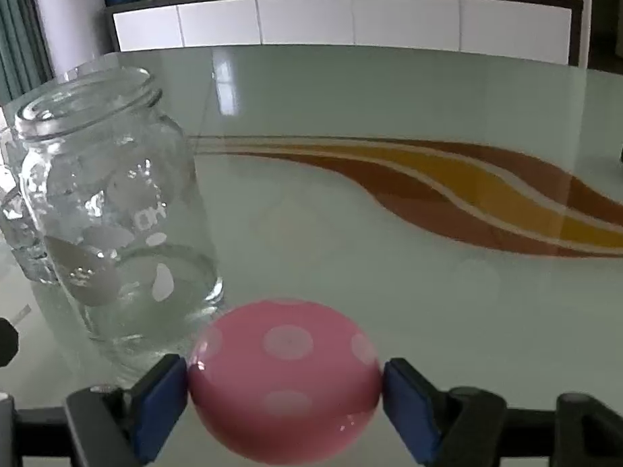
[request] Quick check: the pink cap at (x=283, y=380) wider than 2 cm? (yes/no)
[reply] yes
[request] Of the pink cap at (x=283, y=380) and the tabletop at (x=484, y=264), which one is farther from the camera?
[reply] the tabletop
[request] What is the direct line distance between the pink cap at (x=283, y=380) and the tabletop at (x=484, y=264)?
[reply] 18.5 cm
